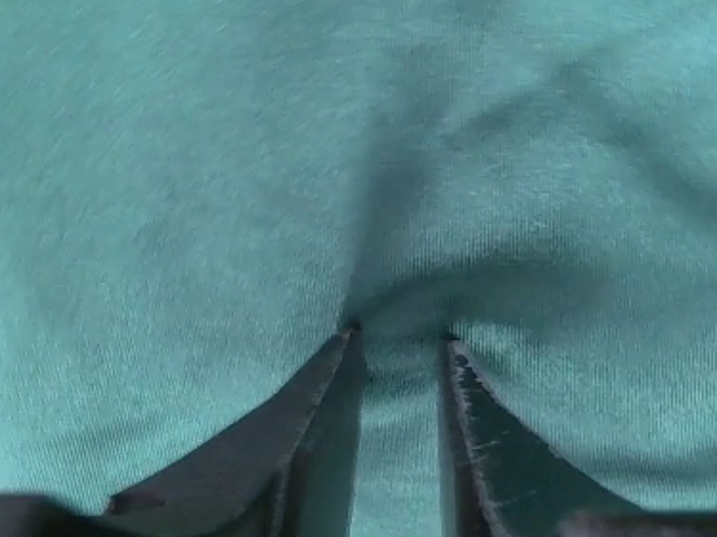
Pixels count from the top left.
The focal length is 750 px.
How much space is there between your fingertips and the cloth located at (x=427, y=54)? No need to be exact. Reply in plain English.

The fingertips are 0.06 m from the cloth located at (x=427, y=54).

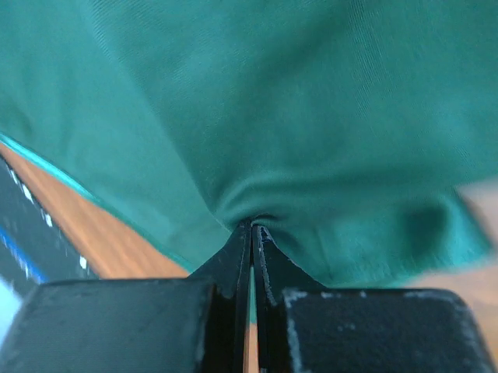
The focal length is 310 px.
How much space is there between your fingertips and the napkin located at (x=272, y=102)? No need to be exact. Reply in plain English.

The fingertips are 0.06 m from the napkin located at (x=272, y=102).

